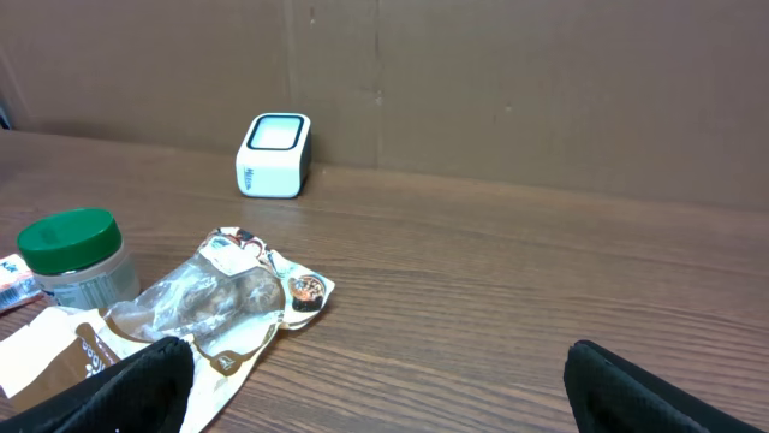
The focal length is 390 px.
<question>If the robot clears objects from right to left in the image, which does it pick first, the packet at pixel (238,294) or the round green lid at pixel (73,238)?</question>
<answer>the packet</answer>
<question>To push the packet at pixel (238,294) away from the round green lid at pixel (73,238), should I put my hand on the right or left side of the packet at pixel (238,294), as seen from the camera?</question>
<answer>left</answer>
